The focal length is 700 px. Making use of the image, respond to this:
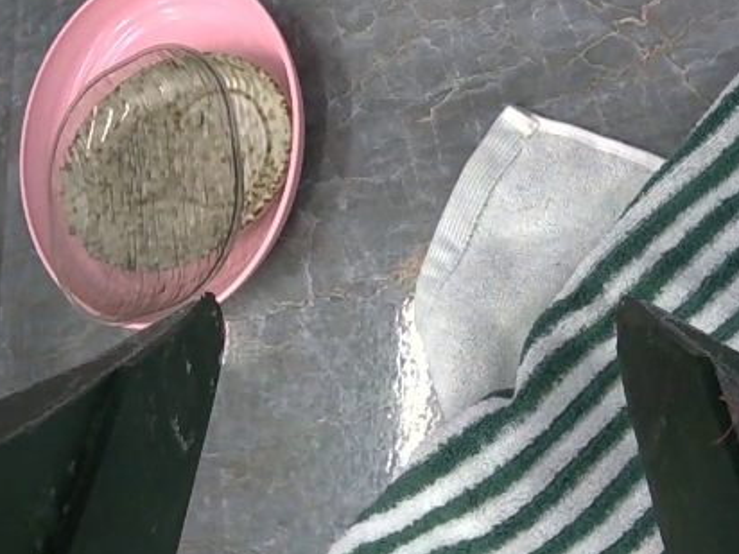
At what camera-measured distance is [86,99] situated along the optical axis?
41.9 cm

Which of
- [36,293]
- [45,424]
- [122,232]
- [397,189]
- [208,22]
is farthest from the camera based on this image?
[36,293]

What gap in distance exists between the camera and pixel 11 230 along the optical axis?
0.480 metres

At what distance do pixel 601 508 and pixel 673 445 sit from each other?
154 mm

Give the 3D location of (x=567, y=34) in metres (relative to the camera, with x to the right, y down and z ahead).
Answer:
(0.090, -0.110, 0.305)

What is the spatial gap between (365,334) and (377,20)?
159 mm

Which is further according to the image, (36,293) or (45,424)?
(36,293)

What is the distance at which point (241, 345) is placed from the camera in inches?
15.40

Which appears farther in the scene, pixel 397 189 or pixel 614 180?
pixel 397 189

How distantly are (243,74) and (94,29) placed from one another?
111mm

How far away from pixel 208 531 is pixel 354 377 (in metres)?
0.127

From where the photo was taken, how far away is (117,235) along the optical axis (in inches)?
16.37

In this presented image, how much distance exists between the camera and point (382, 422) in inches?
13.82

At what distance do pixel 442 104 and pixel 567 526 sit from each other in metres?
0.194

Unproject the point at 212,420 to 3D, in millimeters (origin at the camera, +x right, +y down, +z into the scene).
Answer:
(-85, 78, 400)

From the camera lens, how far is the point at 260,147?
0.372 metres

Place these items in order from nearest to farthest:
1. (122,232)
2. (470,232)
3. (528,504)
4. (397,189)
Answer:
(528,504) → (470,232) → (397,189) → (122,232)

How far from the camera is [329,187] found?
36.4 centimetres

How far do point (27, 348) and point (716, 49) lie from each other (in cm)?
43.6

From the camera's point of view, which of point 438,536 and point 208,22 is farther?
point 208,22

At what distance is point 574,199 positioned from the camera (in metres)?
0.297

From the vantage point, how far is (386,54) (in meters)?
0.348

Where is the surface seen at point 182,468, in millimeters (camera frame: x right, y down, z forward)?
(-33, 34, 131)
